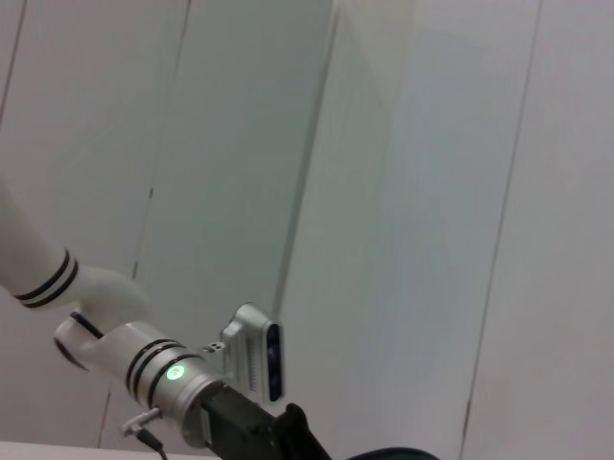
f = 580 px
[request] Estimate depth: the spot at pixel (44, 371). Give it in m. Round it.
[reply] 1.4
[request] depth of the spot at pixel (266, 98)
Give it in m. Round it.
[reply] 1.5
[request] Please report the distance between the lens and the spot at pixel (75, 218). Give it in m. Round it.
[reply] 1.4
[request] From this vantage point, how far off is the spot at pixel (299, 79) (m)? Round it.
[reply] 1.5
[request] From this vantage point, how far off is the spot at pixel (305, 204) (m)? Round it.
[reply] 1.4
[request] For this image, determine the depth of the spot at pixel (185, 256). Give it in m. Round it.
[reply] 1.4
